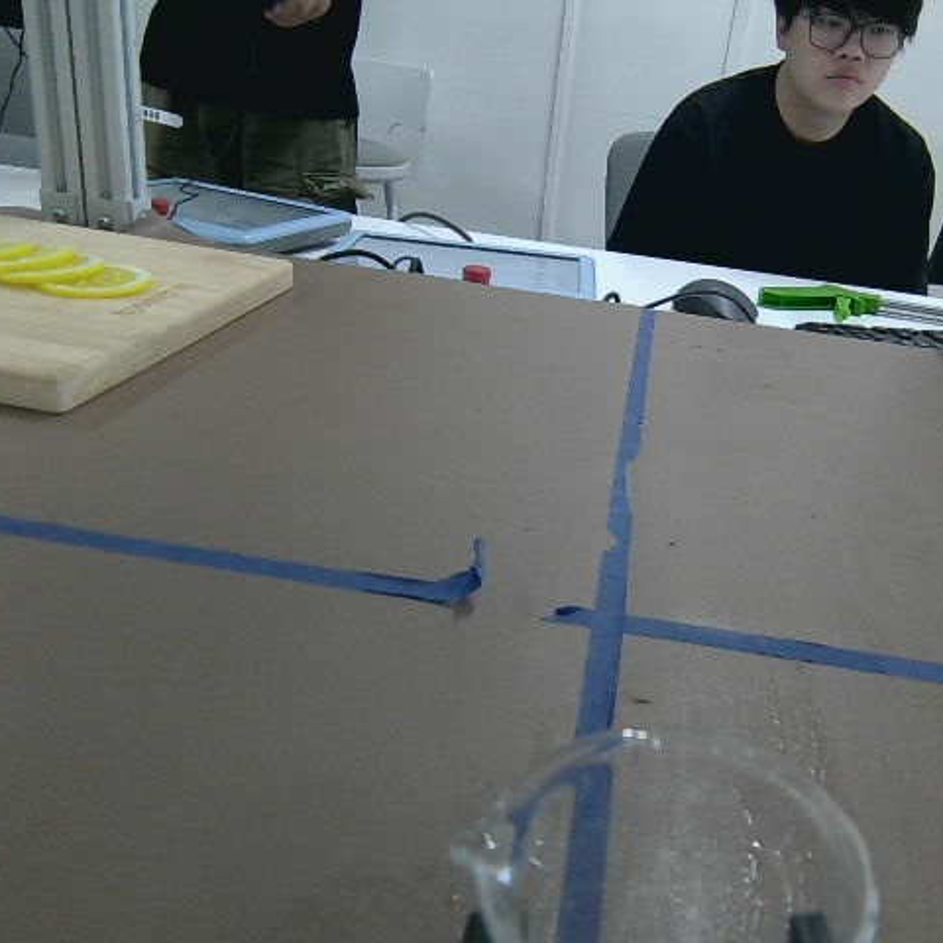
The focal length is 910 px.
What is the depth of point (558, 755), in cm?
23.7
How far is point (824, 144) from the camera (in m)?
1.380
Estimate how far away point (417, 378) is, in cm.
47.5
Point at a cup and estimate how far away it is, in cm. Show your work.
Position in the image: (647, 835)
Opposite edges: (462, 835), (859, 835)
Apparent span = 859 − 462 = 397 px
Actual span ≈ 9.8 cm
Depth = focal length × actual span / apparent span = 910 × 9.8 / 397 = 22.5 cm
